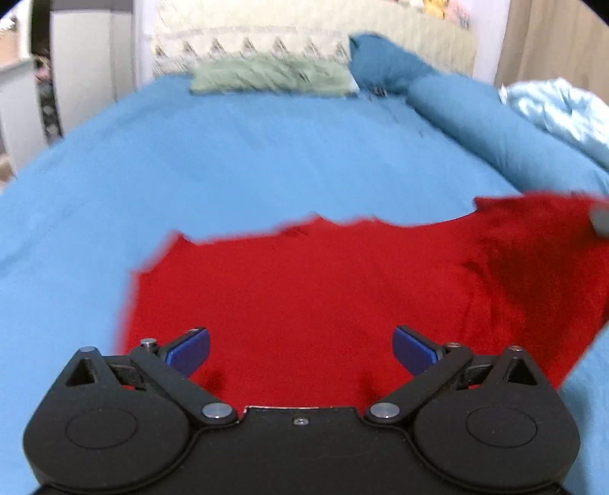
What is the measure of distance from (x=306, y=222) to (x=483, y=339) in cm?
22.9

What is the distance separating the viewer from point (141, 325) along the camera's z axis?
0.642 feet

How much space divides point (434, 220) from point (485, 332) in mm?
193

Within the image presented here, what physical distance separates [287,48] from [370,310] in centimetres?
135.6

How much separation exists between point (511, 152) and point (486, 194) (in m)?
0.19

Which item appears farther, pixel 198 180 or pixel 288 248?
pixel 198 180

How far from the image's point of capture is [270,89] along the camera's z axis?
34.61 inches

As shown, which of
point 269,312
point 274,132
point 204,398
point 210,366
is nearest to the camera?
point 204,398

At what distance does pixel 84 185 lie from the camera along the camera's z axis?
1.105 ft

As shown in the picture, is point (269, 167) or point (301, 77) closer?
point (269, 167)

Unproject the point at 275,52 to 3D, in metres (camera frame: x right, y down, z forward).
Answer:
(-0.152, -1.011, 1.060)

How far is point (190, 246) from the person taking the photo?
0.889 feet

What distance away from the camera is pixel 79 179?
0.35 meters

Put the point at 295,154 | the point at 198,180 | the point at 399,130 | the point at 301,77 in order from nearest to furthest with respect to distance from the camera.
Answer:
the point at 198,180
the point at 295,154
the point at 399,130
the point at 301,77

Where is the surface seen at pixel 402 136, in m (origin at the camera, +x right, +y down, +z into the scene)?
(0.250, -0.334, 0.654)

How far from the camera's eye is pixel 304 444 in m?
0.05

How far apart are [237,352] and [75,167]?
490 mm

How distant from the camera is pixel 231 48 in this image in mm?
1017

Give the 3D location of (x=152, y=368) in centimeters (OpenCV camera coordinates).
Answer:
(-5.0, 3.3, 7.6)

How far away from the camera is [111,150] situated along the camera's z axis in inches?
17.05

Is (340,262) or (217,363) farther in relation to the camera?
(340,262)

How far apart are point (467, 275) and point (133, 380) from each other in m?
0.31

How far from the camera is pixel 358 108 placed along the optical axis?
823 millimetres
